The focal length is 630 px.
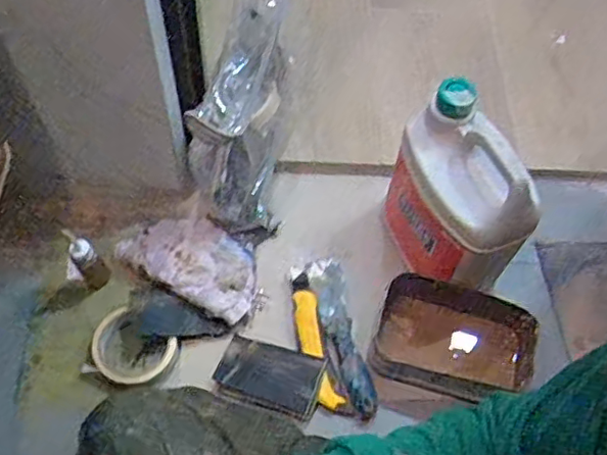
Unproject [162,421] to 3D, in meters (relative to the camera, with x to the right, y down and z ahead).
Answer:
(-0.132, 0.183, 0.590)

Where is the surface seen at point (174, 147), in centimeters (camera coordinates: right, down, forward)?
(-15.9, -9.8, 76.9)

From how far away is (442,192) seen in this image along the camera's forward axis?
0.646 meters

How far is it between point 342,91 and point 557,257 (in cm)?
44.6

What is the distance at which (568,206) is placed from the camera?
0.910 metres

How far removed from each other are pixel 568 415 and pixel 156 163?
55.1 centimetres

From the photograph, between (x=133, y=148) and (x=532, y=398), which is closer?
(x=532, y=398)

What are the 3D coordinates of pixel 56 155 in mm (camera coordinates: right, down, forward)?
(-295, -86, 749)

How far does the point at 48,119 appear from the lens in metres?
0.714

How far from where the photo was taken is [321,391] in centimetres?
72.6

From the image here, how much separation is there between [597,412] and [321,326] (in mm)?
392

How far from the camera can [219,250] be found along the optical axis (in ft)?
2.634

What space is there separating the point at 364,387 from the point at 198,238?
28.3 cm

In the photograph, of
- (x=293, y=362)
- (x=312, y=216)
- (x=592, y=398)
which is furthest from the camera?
(x=312, y=216)

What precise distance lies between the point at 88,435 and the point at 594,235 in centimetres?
74.3

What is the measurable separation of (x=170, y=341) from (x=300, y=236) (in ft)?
0.721

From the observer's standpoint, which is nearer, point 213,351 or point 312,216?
point 213,351

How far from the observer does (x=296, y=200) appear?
85.1cm

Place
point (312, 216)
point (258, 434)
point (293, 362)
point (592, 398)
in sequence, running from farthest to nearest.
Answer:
point (312, 216), point (293, 362), point (258, 434), point (592, 398)

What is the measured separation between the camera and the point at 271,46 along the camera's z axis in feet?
2.763

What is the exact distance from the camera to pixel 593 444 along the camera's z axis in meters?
0.420

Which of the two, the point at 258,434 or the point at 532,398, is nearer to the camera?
the point at 532,398

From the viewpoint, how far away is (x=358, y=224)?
0.849m
